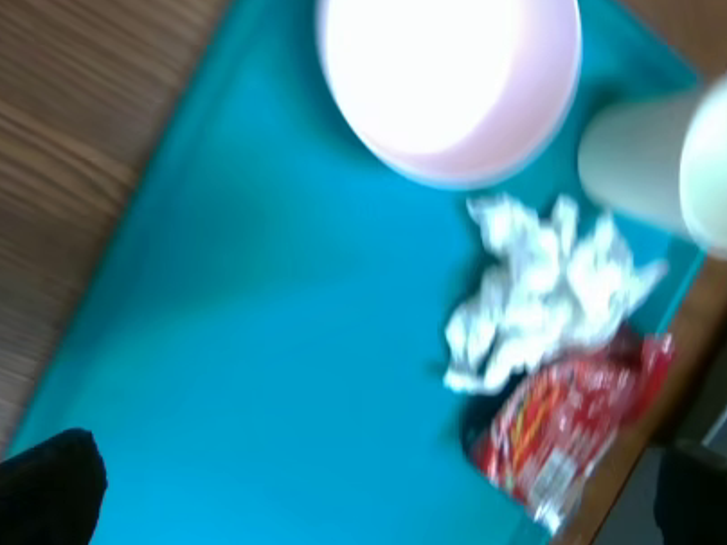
How much distance separates the camera from the spot at [38, 4]? Tell me briefly.
=> Roughly 23.4 centimeters from the viewpoint.
Give me the direct distance from the spot at [317, 38] to the spot at [470, 85]. Answer in a sentence.
=> I get 7.6 centimeters.
I'd like to know the distance between the spot at [324, 92] and the spot at [38, 4]. Tell me briefly.
=> Around 12.1 centimeters.
